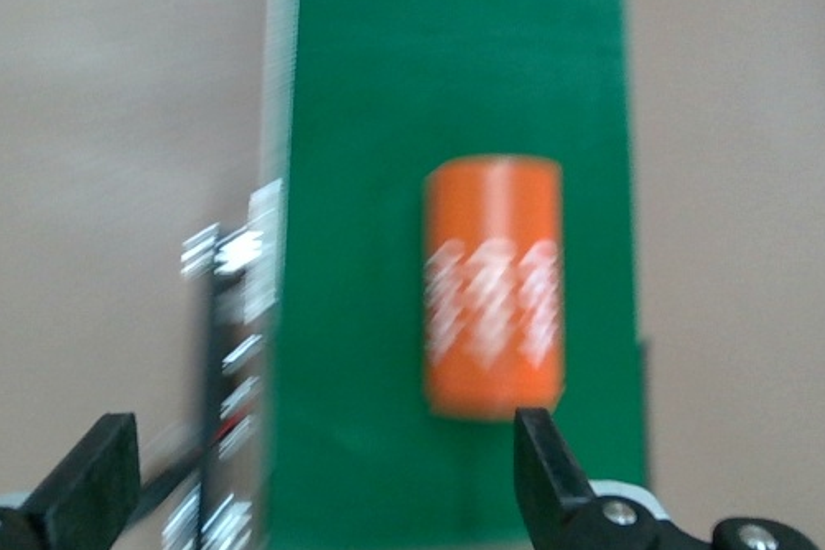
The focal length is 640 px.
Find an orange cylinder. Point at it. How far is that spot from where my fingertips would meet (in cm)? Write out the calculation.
Where the fingertips would meet: at (330, 424), depth ≈ 16.4 cm
Orange cylinder: at (494, 208), depth ≈ 22.6 cm
Forward = object depth - fingertip depth = 22.6 - 16.4 = 6.2 cm
Right of the fingertips ≈ 5.4 cm
Down from the fingertips ≈ -5.3 cm
Distance = sqrt(forward^2 + right^2 + down^2) = sqrt(6.2^2 + 5.4^2 + (-5.3)^2) = 9.8 cm
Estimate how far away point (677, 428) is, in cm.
33.5
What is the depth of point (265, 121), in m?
0.311
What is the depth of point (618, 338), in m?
0.258
